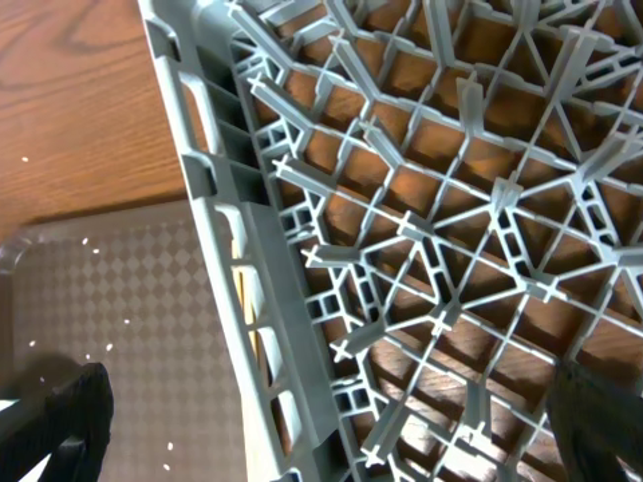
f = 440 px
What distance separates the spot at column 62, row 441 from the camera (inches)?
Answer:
2.9 inches
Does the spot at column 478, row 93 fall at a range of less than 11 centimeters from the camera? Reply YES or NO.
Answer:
NO
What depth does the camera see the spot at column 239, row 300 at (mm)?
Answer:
247 millimeters
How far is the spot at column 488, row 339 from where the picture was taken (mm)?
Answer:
279 millimeters
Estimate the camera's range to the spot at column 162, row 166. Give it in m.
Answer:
0.387 meters
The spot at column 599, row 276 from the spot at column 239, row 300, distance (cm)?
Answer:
21.3 centimeters
